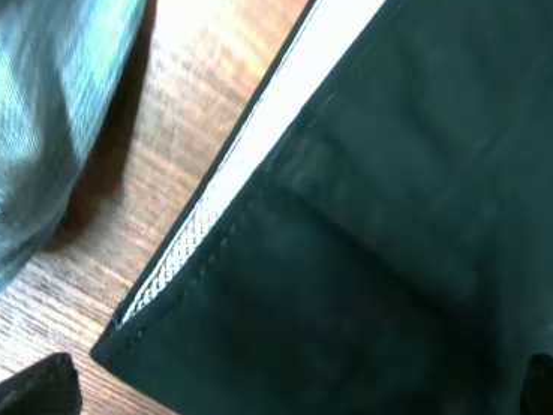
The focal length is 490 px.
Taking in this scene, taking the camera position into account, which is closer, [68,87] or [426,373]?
[68,87]

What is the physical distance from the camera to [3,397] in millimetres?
76

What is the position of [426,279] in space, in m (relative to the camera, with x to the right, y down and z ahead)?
(0.043, 0.021, 0.137)

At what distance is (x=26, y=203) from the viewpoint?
0.314 ft

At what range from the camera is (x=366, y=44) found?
5.12 inches

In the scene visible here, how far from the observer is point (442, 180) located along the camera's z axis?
0.445 ft

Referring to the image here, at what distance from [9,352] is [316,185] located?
9.0 cm

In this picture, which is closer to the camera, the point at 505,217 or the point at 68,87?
the point at 68,87

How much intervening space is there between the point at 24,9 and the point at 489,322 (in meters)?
0.143

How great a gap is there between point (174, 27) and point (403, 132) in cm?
6.6

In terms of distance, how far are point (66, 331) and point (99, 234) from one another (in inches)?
1.04

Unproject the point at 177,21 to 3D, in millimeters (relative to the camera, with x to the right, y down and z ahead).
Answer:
(-25, -47, 125)

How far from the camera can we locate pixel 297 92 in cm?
12.8

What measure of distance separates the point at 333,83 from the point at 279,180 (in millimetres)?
30

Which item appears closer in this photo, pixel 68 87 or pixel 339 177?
pixel 68 87

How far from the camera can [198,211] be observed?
128 millimetres

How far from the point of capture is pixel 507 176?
0.455ft

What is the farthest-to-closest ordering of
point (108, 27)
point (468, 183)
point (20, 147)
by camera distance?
point (468, 183)
point (108, 27)
point (20, 147)

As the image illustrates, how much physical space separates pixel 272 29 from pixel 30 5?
5.5cm

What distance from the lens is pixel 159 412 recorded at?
13.1 centimetres

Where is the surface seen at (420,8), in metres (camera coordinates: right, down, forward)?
(0.040, -0.055, 0.131)

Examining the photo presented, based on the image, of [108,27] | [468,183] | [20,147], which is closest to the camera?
[20,147]

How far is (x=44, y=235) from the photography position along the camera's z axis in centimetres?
10.9
